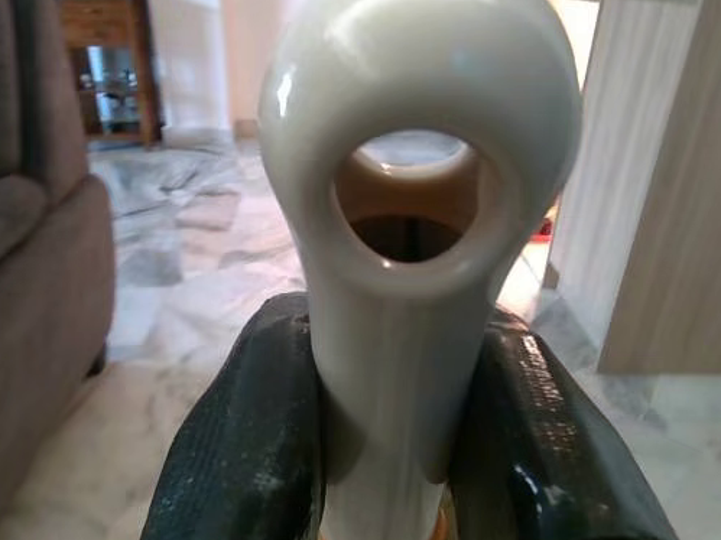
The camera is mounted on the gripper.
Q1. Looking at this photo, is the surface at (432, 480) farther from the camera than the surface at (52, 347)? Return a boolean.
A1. False

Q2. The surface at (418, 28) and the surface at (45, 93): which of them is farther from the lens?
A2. the surface at (45, 93)

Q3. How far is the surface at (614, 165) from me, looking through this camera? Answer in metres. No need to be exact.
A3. It's about 1.27 meters away.

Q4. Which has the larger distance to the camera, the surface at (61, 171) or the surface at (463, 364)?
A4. It would be the surface at (61, 171).

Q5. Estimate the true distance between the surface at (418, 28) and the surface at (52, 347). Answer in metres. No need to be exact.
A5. 1.00 meters or so.

